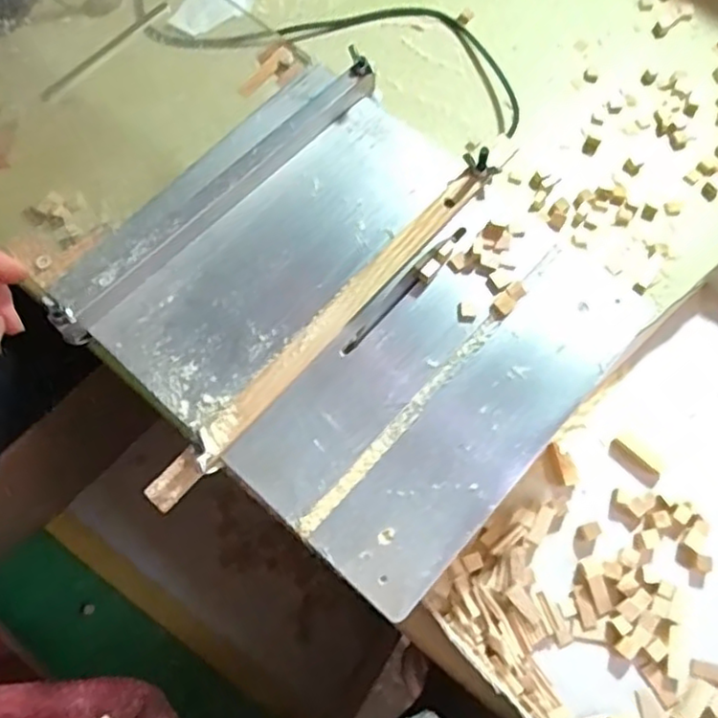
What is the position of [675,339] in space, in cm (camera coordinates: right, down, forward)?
(22.0, -1.4, 46.3)

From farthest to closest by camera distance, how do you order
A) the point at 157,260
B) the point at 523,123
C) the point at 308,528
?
1. the point at 523,123
2. the point at 157,260
3. the point at 308,528

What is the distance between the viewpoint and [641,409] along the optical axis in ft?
1.46

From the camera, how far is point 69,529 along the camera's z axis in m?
0.67

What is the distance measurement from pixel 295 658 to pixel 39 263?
474 millimetres

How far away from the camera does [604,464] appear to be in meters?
0.43

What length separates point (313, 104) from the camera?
0.40 meters

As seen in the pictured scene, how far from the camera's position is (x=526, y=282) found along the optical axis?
38.3 cm

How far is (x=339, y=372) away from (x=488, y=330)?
3.41 inches

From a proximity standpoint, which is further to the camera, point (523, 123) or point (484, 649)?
point (523, 123)

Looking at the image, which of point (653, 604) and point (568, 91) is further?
point (568, 91)

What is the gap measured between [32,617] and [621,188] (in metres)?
0.64

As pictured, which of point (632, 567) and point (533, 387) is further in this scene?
point (632, 567)

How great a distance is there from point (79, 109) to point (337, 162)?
22.7 cm

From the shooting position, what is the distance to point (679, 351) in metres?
0.46

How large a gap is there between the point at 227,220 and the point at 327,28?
25.3 cm

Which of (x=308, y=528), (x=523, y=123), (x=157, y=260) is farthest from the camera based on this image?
(x=523, y=123)

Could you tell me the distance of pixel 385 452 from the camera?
350 millimetres

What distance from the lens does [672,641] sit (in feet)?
1.29

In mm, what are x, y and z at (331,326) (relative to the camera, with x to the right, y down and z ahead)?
(-15, -18, 367)

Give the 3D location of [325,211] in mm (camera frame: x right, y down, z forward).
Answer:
(-20, -87, 392)

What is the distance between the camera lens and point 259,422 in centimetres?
34.9

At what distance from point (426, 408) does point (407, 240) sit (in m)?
0.10
